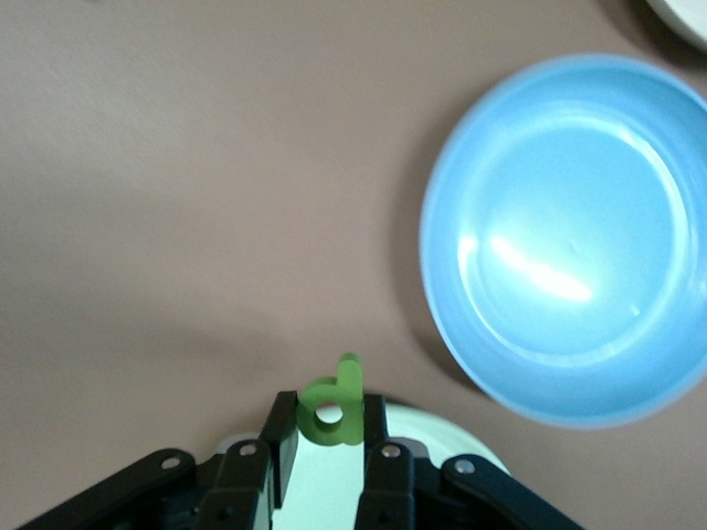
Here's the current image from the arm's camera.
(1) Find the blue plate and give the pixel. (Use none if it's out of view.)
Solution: (569, 236)
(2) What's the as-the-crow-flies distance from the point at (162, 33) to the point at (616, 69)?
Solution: Around 23.2 centimetres, point to point.
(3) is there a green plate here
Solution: Yes
